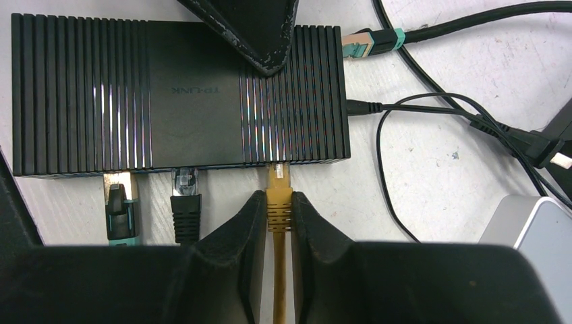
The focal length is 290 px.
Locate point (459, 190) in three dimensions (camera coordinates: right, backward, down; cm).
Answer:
(11.0, -18.3, 1.8)

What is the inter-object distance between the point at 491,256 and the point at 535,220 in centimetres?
18.2

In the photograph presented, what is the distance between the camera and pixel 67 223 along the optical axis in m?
0.141

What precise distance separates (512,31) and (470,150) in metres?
0.093

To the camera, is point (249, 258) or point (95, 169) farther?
point (95, 169)

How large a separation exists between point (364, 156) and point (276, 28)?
9.0 centimetres

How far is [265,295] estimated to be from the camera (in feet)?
0.511

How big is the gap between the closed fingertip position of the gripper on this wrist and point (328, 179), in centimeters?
3.5

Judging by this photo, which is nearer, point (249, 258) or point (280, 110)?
point (249, 258)

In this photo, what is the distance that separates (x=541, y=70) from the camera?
20.3 centimetres

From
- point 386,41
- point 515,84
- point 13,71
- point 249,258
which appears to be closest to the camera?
point 249,258

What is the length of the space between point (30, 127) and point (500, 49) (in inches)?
10.73

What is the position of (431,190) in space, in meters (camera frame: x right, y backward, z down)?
(0.091, -0.179, 0.018)

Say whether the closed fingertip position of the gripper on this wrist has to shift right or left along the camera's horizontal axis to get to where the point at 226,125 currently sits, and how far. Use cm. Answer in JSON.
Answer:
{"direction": "left", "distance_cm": 2.3}

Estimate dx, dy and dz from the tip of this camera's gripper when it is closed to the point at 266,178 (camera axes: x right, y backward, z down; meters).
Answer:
(-0.007, -0.011, -0.009)

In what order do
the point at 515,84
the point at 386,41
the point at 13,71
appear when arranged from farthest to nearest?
1. the point at 515,84
2. the point at 386,41
3. the point at 13,71

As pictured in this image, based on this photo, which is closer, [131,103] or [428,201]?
[131,103]

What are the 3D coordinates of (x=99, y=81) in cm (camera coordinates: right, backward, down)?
(-8.0, -12.6, -3.5)

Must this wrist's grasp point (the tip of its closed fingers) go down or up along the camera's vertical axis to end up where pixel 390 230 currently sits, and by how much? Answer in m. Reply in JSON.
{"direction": "down", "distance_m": 0.022}

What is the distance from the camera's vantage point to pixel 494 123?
0.573 feet

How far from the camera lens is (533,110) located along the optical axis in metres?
0.199

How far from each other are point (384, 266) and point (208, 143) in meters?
0.112

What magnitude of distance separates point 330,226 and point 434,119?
0.128 m

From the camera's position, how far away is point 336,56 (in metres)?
0.145

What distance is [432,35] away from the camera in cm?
18.0

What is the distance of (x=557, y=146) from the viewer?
0.163m

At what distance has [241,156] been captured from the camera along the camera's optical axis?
134 mm
